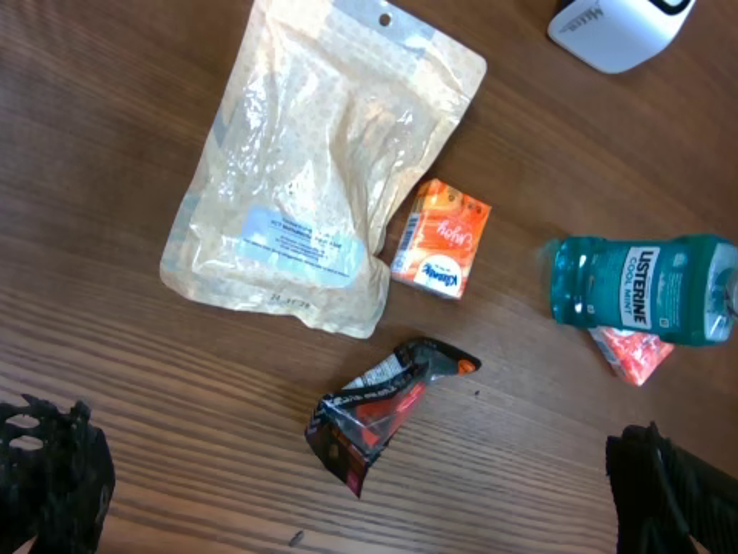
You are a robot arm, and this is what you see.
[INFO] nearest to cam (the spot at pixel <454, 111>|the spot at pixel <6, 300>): spot at pixel <6, 300>
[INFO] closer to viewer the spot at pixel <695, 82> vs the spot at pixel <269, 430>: spot at pixel <269, 430>
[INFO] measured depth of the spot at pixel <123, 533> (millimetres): 309
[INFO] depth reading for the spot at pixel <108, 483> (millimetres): 95
